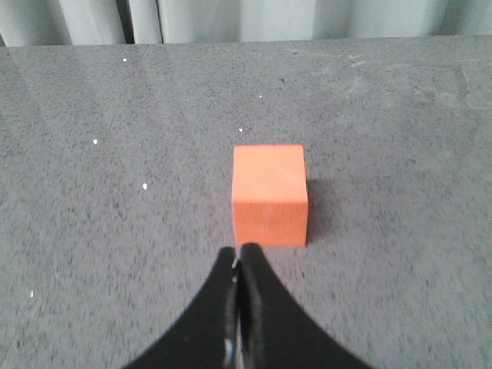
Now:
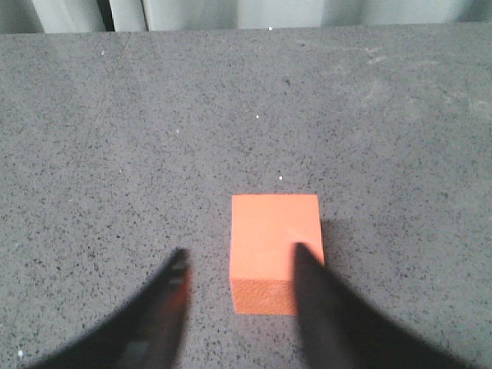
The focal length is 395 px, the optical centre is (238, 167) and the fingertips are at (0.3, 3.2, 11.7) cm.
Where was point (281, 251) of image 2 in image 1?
[273, 183]
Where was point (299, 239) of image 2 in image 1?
[288, 175]
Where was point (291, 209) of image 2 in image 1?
[282, 156]
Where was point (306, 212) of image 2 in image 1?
[294, 157]
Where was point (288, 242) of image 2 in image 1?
[279, 178]
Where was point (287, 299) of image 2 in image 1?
[278, 226]
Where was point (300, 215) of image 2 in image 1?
[289, 159]
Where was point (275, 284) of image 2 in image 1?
[268, 207]
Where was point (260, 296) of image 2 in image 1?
[256, 222]
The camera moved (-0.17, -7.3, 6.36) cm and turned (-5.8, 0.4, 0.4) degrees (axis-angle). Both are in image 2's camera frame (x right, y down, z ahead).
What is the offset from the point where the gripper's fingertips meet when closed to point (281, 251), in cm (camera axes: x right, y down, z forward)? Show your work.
Same point in image 1: (273, 183)
Lens distortion: small
With the camera's turn undone = (273, 183) rotated by (5.8, -0.4, -0.4) degrees = (270, 143)
Parallax in y = 143 - 251 = -108 px
Pixels from centre = 143 - 167 = -24 px
Depth = (focal length * move down - pixels from centre * move ahead) / parallax = (395 * (-7.3) - (-24) * 6.36) / (-108) = (-2883.5 - (-152.64)) / (-108) = -2730.86 / (-108) = 25.3 cm
Right of the camera = (x - centre x) * depth / focal length = (281 - 238) * 25.3 / 395 = 2.8 cm
Down from the camera = (y - centre y) * depth / focal length = (251 - 167) * 25.3 / 395 = 5.4 cm
Offset = (right, down, depth) - fingertips = (2.8, 5.4, 25.3) - (0.3, 3.2, 11.7) = (2.5, 2.2, 13.6) cm
Is that point where the fingertips would close? no
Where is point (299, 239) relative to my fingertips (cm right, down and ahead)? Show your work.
Same point in image 1: (288, 175)
Lens distortion: small
With the camera's turn undone = (288, 175) rotated by (5.8, -0.4, -0.4) degrees = (285, 135)
Parallax in y = 135 - 239 = -104 px
Pixels from centre = 135 - 167 = -32 px
Depth = (focal length * move down - pixels from centre * move ahead) / parallax = (395 * (-7.3) - (-32) * 6.36) / (-104) = (-2883.5 - (-203.52)) / (-104) = -2679.98 / (-104) = 25.8 cm
Right of the camera = (x - centre x) * depth / focal length = (299 - 238) * 25.8 / 395 = 4.0 cm
Down from the camera = (y - centre y) * depth / focal length = (239 - 167) * 25.8 / 395 = 4.7 cm
Offset = (right, down, depth) - fingertips = (4.0, 4.7, 25.8) - (0.3, 3.2, 11.7) = (3.7, 1.5, 14.1) cm
Is that point where the fingertips would close? no
